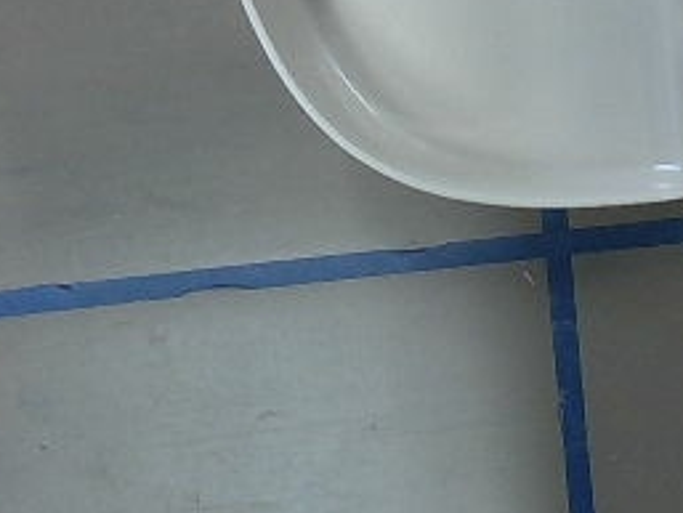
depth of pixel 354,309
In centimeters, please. about 48cm
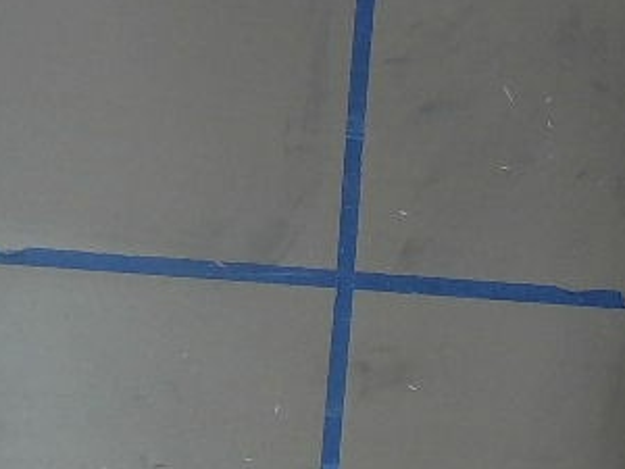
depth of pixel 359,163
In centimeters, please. about 52cm
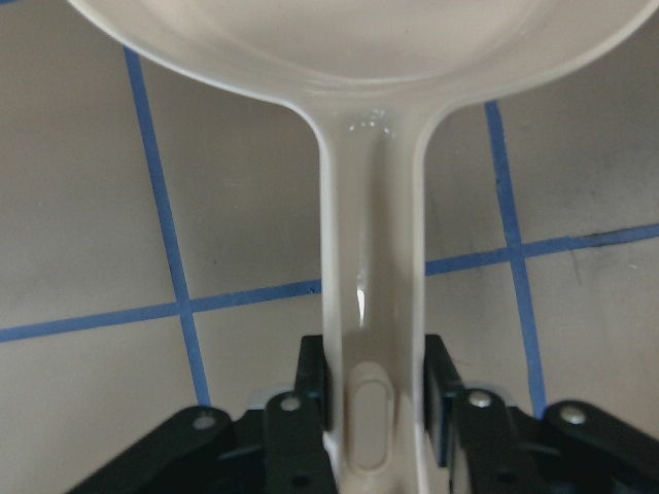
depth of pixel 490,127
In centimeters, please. about 32cm
